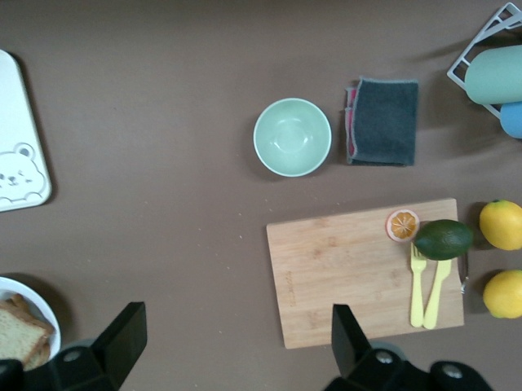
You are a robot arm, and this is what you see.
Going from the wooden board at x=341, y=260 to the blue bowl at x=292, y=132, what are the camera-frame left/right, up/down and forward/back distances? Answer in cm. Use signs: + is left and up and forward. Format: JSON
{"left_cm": 8.9, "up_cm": 21.9, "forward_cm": -3.1}
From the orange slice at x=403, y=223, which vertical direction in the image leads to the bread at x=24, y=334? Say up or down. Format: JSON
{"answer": "down"}
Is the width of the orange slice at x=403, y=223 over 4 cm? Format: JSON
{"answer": true}
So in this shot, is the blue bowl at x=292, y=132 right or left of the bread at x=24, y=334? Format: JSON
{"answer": "right"}
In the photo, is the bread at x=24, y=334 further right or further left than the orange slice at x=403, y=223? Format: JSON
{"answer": "left"}
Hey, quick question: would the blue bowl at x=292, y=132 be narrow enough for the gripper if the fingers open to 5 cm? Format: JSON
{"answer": false}
